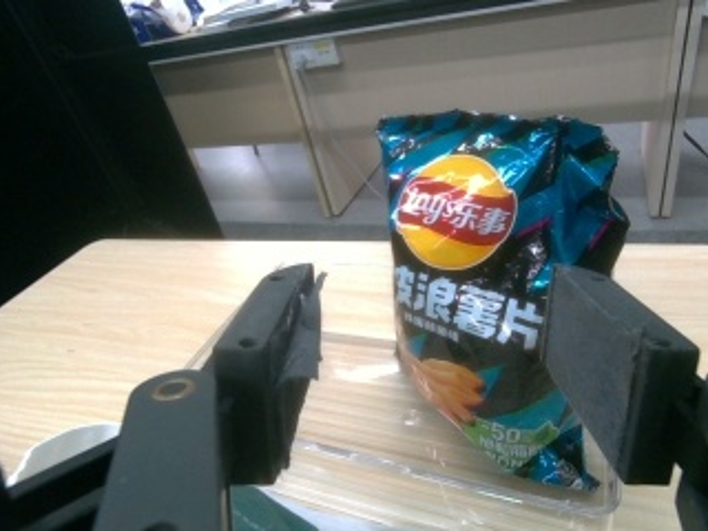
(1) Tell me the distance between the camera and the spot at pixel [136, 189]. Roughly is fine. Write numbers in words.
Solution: One hundred fifty-eight centimetres
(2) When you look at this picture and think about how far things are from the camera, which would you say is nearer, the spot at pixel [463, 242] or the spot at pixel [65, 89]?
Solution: The spot at pixel [463, 242]
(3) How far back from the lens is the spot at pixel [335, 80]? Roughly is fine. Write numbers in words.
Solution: One hundred sixty centimetres
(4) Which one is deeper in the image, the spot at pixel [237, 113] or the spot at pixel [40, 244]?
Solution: The spot at pixel [237, 113]
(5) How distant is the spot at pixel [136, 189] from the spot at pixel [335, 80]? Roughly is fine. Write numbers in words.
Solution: Seventy-three centimetres
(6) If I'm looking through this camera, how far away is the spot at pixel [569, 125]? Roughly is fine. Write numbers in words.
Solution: Nineteen centimetres
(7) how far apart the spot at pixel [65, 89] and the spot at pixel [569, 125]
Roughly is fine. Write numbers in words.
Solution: One hundred fifty-two centimetres
